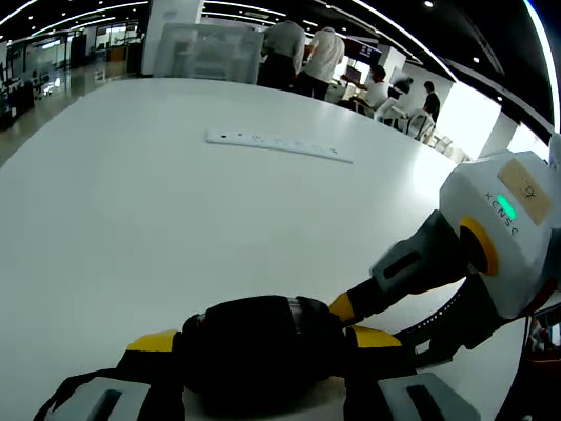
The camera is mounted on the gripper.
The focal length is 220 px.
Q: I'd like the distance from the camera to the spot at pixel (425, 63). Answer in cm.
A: Around 399.2 cm.
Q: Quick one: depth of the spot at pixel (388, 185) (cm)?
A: Around 40.9 cm.
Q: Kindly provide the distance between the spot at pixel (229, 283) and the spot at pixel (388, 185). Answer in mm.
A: Around 366 mm.
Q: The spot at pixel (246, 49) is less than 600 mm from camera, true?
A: No.
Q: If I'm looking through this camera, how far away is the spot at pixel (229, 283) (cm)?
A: Around 17.2 cm.
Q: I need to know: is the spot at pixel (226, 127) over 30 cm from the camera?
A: Yes.
